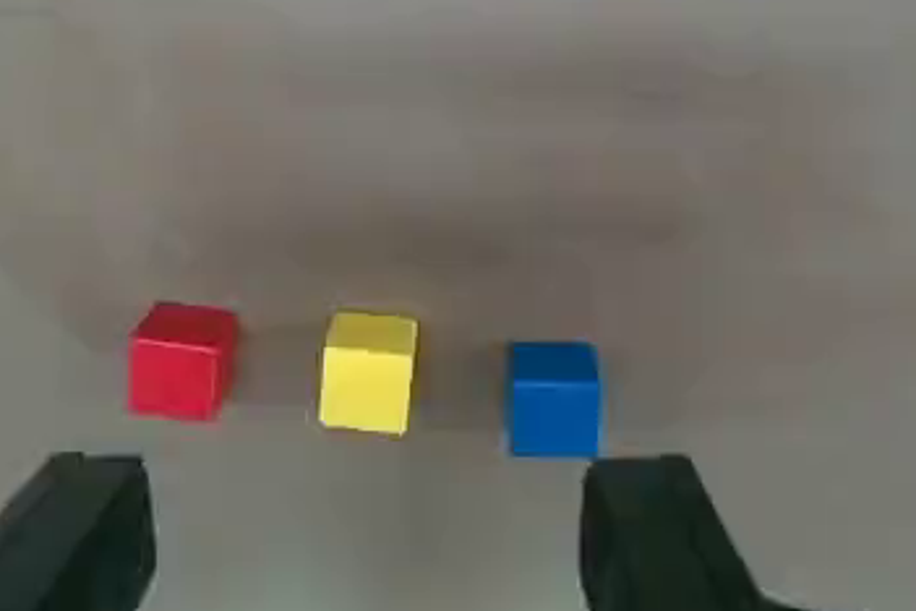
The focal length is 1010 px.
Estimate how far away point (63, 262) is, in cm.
59.9
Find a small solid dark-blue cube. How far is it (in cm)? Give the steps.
Location: (554, 372)
Edge pixels: (554, 343), (554, 455)
Size in the image = 455 - 343 = 112 px
Physical size ≈ 6.4 cm
Distance from the camera = focal length * physical size / size in the image = 1010 * 6.4 / 112 = 57.7 cm
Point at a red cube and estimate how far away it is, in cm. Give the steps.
Location: (183, 345)
Edge pixels: (173, 416), (187, 307)
Size in the image = sqrt((187 - 173)^2 + (416 - 307)^2) = 110 px
Physical size ≈ 6.2 cm
Distance from the camera = focal length * physical size / size in the image = 1010 * 6.2 / 110 = 56.9 cm
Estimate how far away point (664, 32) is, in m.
0.546
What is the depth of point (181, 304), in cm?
60.4
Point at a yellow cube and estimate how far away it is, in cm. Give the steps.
Location: (369, 345)
Edge pixels: (361, 430), (373, 316)
Size in the image = sqrt((373 - 361)^2 + (430 - 316)^2) = 115 px
Physical size ≈ 6.5 cm
Distance from the camera = focal length * physical size / size in the image = 1010 * 6.5 / 115 = 57.1 cm
